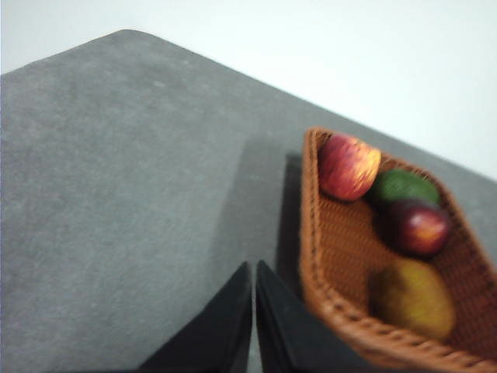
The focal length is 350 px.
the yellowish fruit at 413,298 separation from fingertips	19.1 cm.
